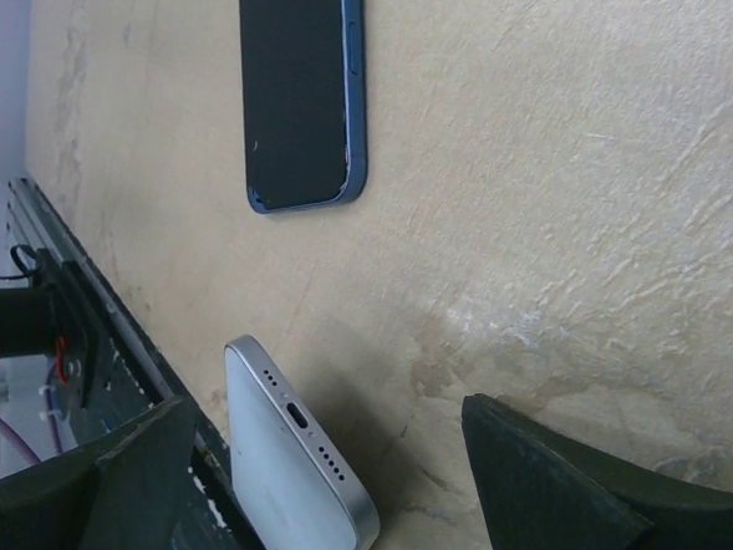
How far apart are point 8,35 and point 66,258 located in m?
0.315

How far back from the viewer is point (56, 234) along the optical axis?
0.520 meters

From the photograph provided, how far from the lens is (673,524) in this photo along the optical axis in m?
0.058

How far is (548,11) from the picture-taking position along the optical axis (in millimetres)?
136

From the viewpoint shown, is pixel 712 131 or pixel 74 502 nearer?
pixel 74 502

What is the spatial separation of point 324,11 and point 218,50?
0.318 feet

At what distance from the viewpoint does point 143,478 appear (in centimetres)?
9.8

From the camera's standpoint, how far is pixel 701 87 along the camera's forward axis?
0.112m

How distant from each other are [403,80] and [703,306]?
0.107 meters

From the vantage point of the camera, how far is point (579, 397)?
13.3 centimetres

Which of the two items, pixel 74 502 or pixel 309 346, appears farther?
pixel 309 346

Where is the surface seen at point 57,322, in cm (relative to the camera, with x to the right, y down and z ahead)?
(-27.3, 4.2, 46.0)

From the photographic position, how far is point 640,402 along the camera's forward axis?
12.3 centimetres

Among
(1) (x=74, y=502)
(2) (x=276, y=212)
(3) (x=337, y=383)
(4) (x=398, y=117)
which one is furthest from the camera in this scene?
(2) (x=276, y=212)

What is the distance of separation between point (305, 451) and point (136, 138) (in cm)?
28.2

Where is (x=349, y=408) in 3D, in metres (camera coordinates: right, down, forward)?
(-0.007, 0.049, 0.198)

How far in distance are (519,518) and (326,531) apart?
0.074 m

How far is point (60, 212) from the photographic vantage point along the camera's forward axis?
511 millimetres

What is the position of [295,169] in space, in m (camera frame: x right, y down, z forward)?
(-0.027, -0.040, 0.204)

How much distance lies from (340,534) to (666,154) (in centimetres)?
12.5

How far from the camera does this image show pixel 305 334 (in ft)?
0.709

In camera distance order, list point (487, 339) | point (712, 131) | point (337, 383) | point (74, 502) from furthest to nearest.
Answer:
point (337, 383) > point (487, 339) > point (712, 131) > point (74, 502)

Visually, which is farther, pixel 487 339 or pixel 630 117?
pixel 487 339
